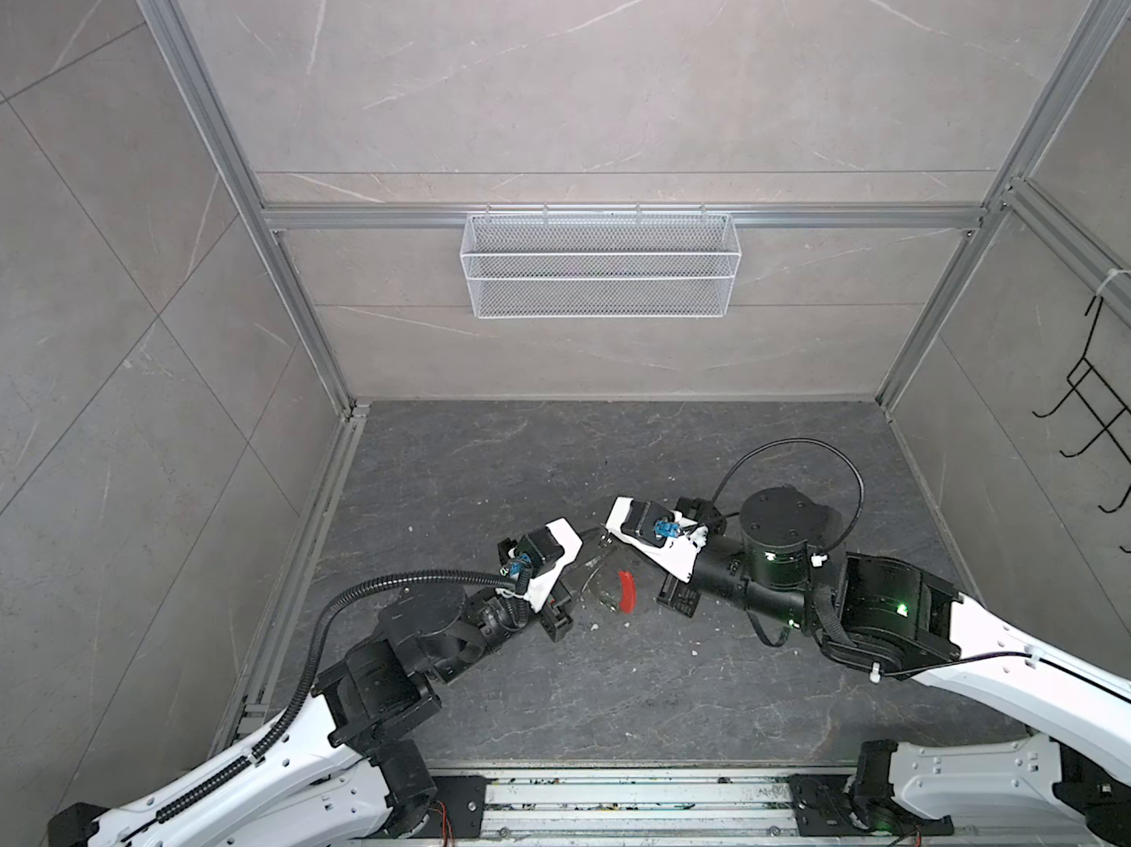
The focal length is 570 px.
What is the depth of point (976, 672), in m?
0.404
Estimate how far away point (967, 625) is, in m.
0.421
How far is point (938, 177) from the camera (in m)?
0.911
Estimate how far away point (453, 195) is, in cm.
91.3
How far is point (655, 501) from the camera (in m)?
1.071
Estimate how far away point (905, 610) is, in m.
0.418
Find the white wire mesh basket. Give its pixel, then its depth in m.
(542, 278), 0.948 m
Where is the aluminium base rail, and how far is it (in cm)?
(641, 820), 74.5 cm
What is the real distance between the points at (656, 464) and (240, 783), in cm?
83.0
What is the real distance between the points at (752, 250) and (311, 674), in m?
0.902
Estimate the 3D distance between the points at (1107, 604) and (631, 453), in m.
0.747
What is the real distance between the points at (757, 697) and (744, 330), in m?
0.670
